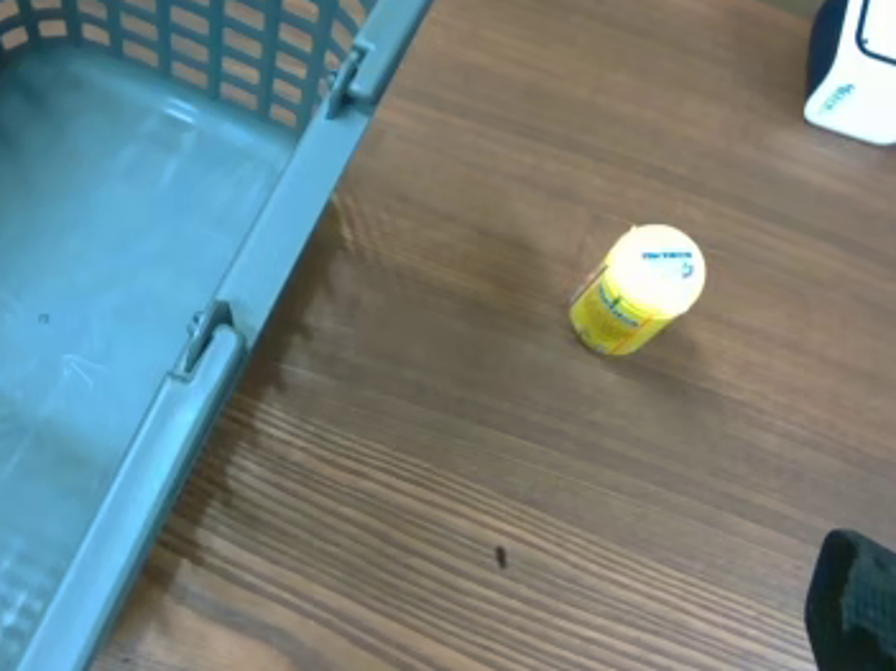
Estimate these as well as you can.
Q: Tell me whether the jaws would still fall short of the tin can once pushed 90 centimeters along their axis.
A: no
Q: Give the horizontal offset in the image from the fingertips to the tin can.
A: right 14.5 centimeters
